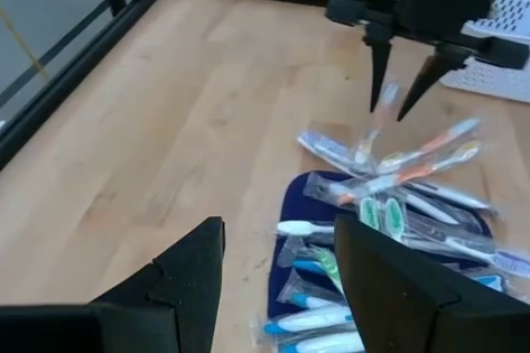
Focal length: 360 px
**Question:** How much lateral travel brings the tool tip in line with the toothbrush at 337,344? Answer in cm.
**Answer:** 5.8 cm to the right

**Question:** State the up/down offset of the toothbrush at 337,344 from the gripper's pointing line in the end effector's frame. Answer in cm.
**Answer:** 15.5 cm down

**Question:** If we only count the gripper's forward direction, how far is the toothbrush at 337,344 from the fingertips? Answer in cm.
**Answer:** 10.4 cm

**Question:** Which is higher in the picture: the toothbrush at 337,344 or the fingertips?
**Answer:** the fingertips

